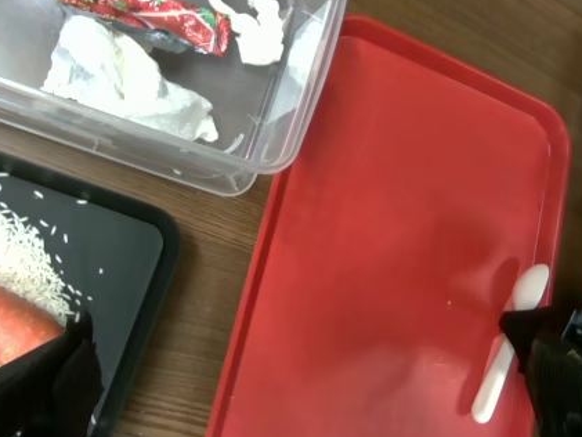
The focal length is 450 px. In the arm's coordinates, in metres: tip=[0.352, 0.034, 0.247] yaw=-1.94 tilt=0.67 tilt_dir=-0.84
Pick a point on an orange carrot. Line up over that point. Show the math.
Orange carrot: pixel (6, 327)
Going straight down, the gripper lands at: (194, 283)
Offset right in the picture ≈ -0.113 m
Offset up in the picture ≈ -0.023 m
Picture right, in the arm's axes = (cos(yaw), sin(yaw)) = (cos(-1.94), sin(-1.94)) = (-0.361, -0.933)
Picture up, in the arm's axes = (-sin(yaw), cos(yaw)) = (0.933, -0.361)
Move = offset right × picture right + offset up × picture up = -0.113 × (-0.361, -0.933) + (-0.023) × (0.933, -0.361) = (0.019, 0.114) m
Goal = tip + move = (0.352, 0.034) + (0.019, 0.114) = (0.371, 0.148) m
Distance to move = √(0.019² + 0.114²) = 0.116 m
Lined up to begin with (within 0.02 m)? 0.116 ≥ 0.02, so no
